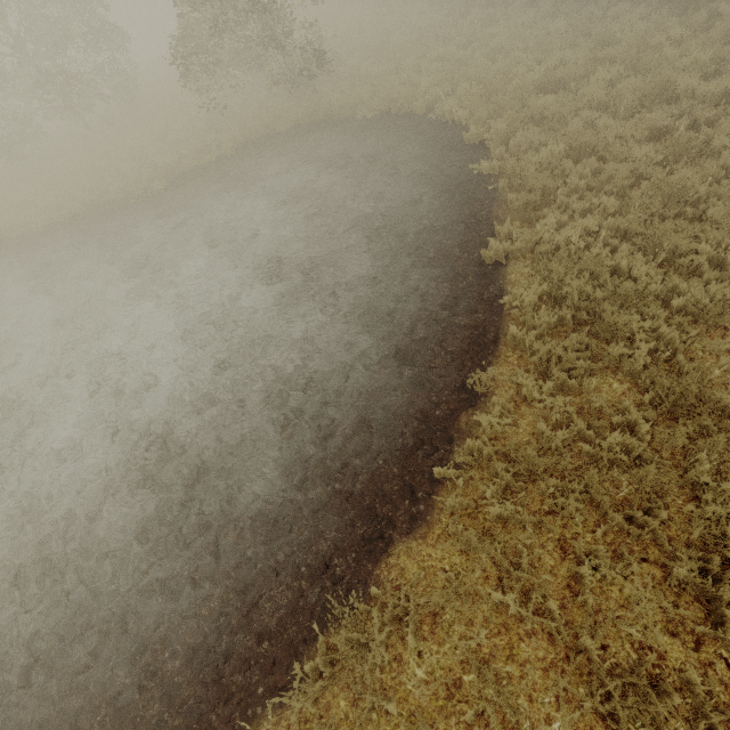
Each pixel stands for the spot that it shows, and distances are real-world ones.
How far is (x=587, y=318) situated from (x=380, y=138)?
957 centimetres

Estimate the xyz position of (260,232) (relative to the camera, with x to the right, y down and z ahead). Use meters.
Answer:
(-2.94, -3.74, 10.27)

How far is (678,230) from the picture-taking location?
238 inches

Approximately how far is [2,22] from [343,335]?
82.2 ft

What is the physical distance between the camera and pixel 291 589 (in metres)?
4.61

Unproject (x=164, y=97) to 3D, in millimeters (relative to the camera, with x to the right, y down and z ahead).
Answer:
(-11449, -15297, 20875)

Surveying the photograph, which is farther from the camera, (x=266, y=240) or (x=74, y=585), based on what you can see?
(x=266, y=240)

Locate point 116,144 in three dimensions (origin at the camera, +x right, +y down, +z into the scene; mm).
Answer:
(-12277, -10922, 18062)

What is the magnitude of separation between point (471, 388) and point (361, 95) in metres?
13.1

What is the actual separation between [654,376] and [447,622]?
3897 millimetres

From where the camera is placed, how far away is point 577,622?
3.70m

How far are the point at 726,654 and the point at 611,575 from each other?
99cm

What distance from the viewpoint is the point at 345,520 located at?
16.2ft

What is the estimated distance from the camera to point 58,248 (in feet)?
44.3

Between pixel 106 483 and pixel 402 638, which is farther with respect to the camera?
pixel 106 483

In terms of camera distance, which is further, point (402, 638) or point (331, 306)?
point (331, 306)

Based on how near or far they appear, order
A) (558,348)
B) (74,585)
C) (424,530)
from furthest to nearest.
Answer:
1. (74,585)
2. (558,348)
3. (424,530)

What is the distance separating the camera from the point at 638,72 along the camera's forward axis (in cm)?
880

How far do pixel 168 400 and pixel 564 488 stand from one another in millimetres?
7025

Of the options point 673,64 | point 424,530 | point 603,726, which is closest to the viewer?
point 603,726

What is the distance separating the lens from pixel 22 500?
22.4 feet

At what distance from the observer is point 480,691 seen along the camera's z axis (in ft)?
11.8

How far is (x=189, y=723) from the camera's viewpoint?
13.4ft
